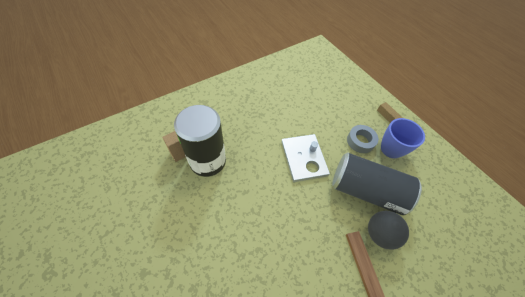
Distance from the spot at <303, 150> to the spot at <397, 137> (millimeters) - 192 mm
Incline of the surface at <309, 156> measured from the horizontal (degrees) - 0 deg
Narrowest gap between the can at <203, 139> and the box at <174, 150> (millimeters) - 5 mm
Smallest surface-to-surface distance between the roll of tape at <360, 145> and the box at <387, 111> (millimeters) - 60 mm
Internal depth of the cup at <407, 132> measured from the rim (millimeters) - 57 mm
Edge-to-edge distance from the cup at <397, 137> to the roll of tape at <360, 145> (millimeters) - 6 mm
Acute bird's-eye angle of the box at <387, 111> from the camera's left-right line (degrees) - 59 deg
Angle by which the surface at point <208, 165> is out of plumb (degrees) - 0 deg
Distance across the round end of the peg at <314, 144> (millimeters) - 13 mm
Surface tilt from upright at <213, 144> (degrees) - 0 deg
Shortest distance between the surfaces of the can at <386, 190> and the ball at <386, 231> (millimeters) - 6 mm
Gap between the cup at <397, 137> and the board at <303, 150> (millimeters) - 116 mm
